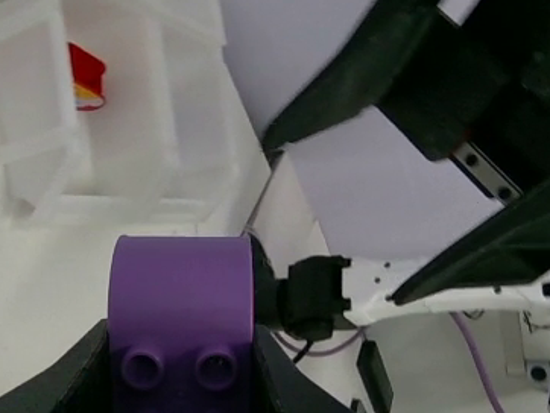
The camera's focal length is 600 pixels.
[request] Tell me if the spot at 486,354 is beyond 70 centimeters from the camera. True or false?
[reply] true
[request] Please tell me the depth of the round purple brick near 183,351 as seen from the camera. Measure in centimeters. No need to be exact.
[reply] roughly 12 centimeters
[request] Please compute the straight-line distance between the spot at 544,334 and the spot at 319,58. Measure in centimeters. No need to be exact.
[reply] roughly 57 centimeters
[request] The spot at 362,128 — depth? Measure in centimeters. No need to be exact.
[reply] roughly 86 centimeters
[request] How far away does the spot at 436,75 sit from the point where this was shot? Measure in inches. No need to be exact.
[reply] roughly 10 inches
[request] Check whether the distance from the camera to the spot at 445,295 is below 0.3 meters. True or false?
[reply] false
